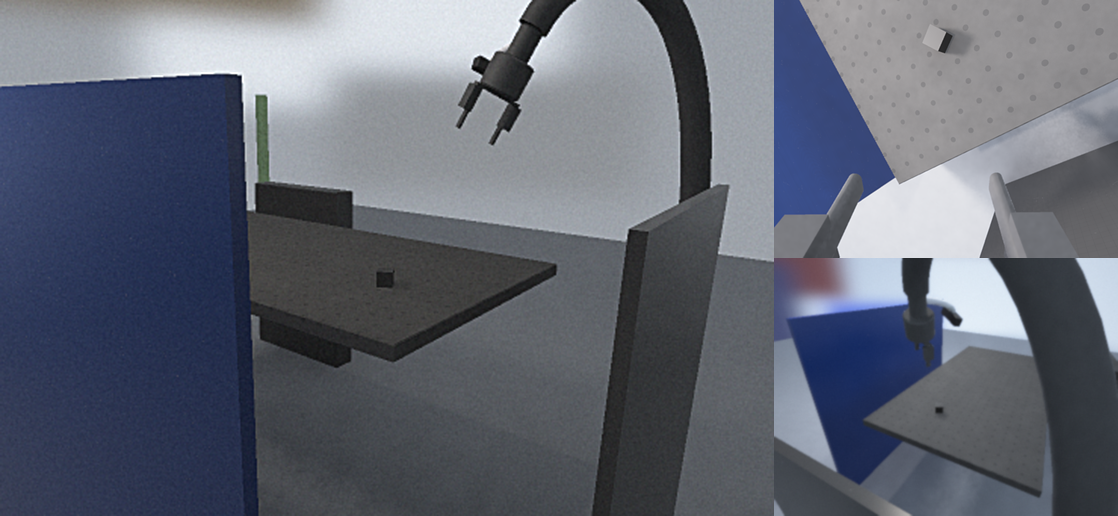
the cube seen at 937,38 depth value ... 38.7 centimeters
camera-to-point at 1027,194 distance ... 89.1 centimeters
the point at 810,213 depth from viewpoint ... 59.7 centimeters
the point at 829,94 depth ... 83.4 centimeters
